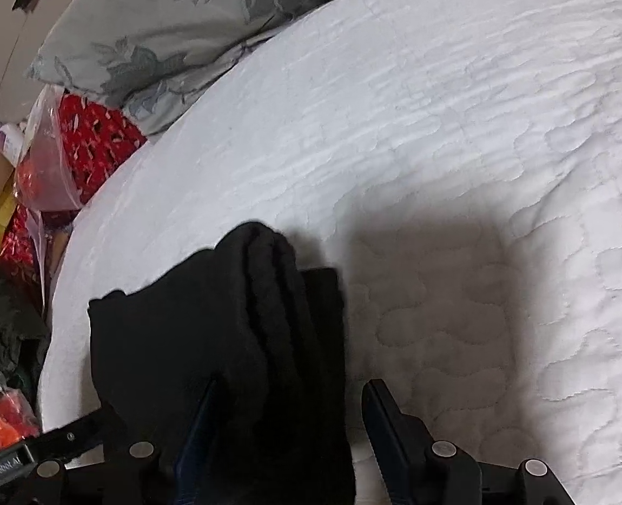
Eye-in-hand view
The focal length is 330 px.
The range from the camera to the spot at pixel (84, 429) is 14.7 cm.
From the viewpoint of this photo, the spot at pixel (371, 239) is 15.0 cm away.
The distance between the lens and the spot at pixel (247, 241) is 13.3 cm.
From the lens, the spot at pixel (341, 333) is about 13.2 cm away.
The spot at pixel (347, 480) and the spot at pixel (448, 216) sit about 11.1 cm from each other.
